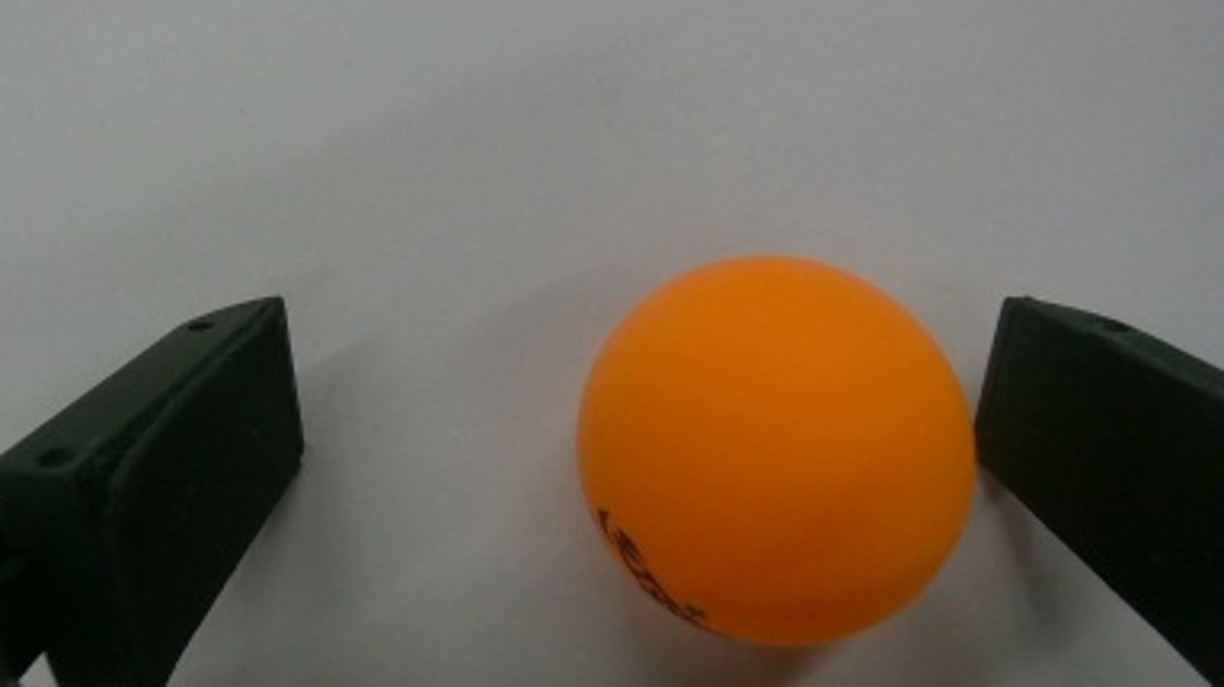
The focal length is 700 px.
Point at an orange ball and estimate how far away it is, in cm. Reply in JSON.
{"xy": [774, 448], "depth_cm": 6.0}
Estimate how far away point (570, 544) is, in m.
0.09
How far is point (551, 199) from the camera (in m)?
0.11
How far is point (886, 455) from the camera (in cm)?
6.1
